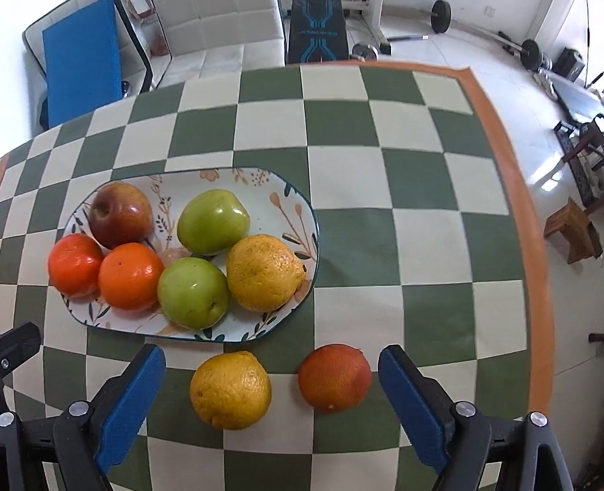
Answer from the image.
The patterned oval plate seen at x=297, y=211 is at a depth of 0.249 meters.
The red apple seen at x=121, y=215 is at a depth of 0.213 meters.
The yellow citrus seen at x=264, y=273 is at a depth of 0.192 meters.
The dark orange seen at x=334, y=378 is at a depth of 0.182 meters.
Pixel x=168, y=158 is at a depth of 0.297 meters.
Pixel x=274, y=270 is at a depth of 0.194 meters.
